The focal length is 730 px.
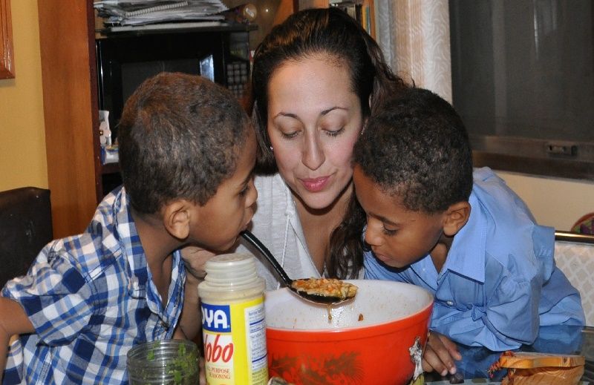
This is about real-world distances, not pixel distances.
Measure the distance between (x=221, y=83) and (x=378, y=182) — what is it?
4.09ft

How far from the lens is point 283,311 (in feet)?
3.60

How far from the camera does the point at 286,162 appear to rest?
1413mm

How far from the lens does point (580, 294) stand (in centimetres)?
145

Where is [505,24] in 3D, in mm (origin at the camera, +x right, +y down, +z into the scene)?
(741, -600, 2592)

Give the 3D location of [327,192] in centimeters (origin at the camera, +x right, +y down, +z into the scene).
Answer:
(6, 0, 142)

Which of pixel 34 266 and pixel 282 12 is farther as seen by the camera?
pixel 282 12

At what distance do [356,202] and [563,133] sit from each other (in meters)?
1.13

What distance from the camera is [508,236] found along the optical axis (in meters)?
1.22

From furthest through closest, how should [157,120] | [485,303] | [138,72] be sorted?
[138,72], [485,303], [157,120]

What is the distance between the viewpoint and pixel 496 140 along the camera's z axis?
2.62m

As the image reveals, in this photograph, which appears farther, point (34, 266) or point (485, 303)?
point (485, 303)

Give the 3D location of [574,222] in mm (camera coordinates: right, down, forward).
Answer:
(842, 90, 2211)

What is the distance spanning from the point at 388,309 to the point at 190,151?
373 mm

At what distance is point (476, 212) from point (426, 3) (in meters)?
1.10

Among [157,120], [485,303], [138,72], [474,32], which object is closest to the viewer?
[157,120]

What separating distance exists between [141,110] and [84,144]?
3.56 feet

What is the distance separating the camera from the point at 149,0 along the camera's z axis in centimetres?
217

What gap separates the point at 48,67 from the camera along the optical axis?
7.24ft

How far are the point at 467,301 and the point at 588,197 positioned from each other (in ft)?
3.57

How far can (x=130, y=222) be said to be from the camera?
1.09 metres

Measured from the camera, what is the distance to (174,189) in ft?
3.45

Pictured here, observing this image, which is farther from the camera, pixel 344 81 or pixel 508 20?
pixel 508 20
